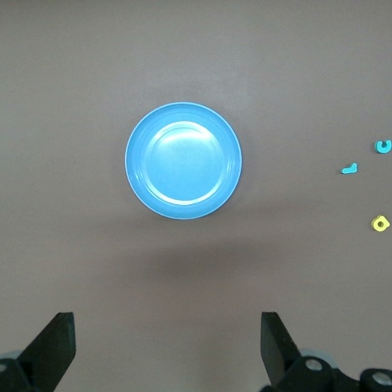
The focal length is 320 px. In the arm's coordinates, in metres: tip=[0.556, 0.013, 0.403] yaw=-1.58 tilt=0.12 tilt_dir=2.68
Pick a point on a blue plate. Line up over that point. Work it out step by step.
Blue plate: at (182, 171)
Spot straight below the gripper: (194, 190)
Error right in the image ≈ -0.021 m
Error up in the image ≈ 0.035 m
Image right, in the arm's axes = (cos(yaw), sin(yaw)) = (cos(-1.58), sin(-1.58)) = (-0.009, -1.000)
Image up, in the arm's axes = (-sin(yaw), cos(yaw)) = (1.000, -0.009)
Move = error right × image right + error up × image up = -0.021 × (-0.009, -1.000) + 0.035 × (1.000, -0.009) = (0.035, 0.021) m
New position = tip + move = (0.556, 0.013) + (0.035, 0.021) = (0.591, 0.034) m
Length of the move = √(0.035² + 0.021²) = 0.041 m
Already lined up (within 0.02 m)? 0.041 ≥ 0.02, so no
